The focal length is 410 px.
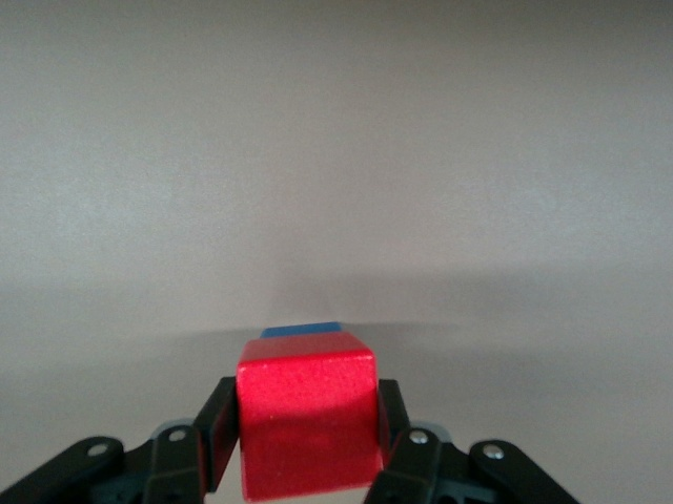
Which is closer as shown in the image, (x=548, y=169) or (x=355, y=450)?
(x=355, y=450)

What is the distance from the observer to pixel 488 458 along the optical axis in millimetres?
103

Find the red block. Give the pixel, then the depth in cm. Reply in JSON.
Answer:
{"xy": [306, 425], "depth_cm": 14.6}

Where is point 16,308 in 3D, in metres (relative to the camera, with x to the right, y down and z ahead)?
(-0.198, 0.033, 0.247)

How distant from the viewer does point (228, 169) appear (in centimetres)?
25.3

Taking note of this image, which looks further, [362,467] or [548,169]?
[548,169]

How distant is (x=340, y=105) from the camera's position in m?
0.256

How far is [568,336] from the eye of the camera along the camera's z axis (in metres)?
0.270

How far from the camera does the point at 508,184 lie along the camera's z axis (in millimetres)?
265

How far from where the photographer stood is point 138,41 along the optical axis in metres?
0.247

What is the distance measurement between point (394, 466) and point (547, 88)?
260mm

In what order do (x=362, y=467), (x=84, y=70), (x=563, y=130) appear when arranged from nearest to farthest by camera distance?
(x=362, y=467), (x=84, y=70), (x=563, y=130)

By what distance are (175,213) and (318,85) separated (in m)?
0.120

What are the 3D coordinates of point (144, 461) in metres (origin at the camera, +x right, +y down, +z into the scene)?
(-0.053, 0.057, 0.110)

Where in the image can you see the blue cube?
(302, 331)

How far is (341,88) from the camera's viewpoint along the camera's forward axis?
0.838 feet

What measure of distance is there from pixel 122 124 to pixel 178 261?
91mm

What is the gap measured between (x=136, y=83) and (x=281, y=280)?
15.1cm

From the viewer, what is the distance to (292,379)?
0.146 m
